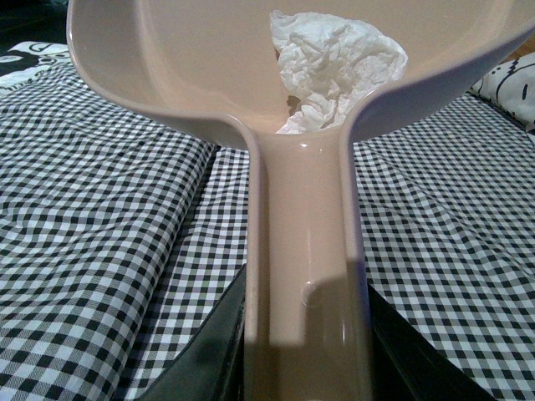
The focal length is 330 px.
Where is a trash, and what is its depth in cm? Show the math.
Pixel: (334, 68)
Edge pixels: (280, 72), (405, 64)
Apparent size = √((405 − 280)² + (72 − 64)²) = 125 px
Real size ≈ 5.5 cm
Depth = focal length × real size / apparent size = 330 × 5.5 / 125 = 14.5 cm
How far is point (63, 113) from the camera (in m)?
0.672
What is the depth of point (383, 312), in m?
0.083
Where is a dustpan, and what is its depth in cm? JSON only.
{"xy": [210, 68], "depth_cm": 19.0}
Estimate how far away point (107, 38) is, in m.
0.176
